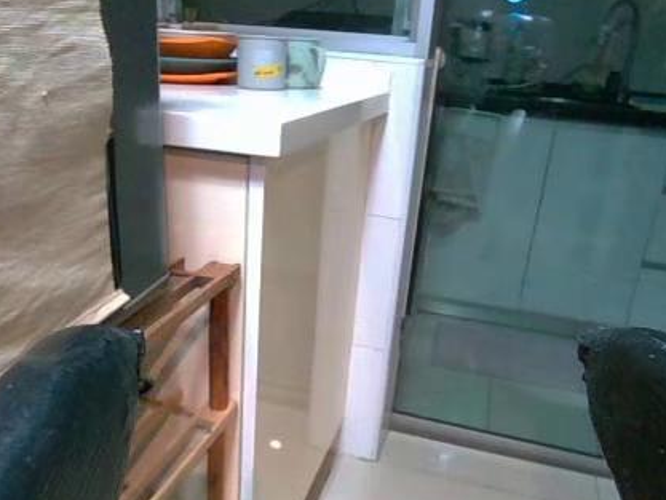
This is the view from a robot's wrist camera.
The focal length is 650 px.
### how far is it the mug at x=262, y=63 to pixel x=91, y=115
56.8 cm

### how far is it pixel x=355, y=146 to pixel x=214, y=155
34.7 cm

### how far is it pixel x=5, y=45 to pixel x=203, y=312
38.3 cm

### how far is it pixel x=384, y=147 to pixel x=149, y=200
62.1 cm

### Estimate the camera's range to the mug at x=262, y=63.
97.6 cm

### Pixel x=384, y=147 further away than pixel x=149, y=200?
yes

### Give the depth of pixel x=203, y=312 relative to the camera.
69.3 cm

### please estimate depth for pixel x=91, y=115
44.3 cm

